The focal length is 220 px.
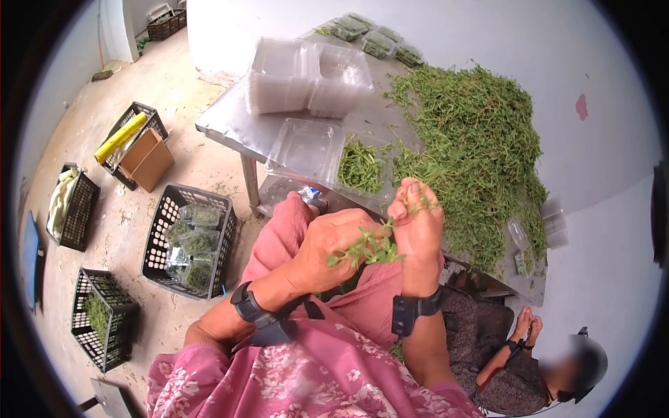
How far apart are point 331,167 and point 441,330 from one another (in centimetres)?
34.2

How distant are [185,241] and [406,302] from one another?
3.004 ft

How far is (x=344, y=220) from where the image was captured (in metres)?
0.221

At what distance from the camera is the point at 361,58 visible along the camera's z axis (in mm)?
369

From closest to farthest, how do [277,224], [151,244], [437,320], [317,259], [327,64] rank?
[317,259]
[437,320]
[327,64]
[277,224]
[151,244]

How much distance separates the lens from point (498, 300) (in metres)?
1.253

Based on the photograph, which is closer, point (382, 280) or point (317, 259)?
point (317, 259)

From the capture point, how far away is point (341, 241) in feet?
0.670

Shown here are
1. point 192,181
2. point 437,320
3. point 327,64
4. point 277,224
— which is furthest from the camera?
point 192,181

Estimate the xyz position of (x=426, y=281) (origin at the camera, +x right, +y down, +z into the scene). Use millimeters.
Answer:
(122, 95, 282)

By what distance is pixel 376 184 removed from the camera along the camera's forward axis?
0.396 metres

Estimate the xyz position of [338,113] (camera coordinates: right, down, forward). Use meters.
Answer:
(-0.009, -0.218, 0.422)

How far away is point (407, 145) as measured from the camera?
20.01 inches

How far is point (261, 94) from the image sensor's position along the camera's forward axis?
0.326 m

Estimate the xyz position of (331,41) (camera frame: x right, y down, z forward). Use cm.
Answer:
(-3.6, -58.6, 54.6)

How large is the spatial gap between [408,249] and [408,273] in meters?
0.037

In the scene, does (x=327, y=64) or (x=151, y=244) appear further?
(x=151, y=244)

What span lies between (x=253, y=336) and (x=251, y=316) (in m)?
0.042

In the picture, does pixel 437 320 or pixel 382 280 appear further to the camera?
pixel 382 280

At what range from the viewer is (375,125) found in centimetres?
48.6

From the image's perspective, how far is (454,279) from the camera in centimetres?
117.3

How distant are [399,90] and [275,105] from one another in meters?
0.404

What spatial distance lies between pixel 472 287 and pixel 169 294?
214.0 cm
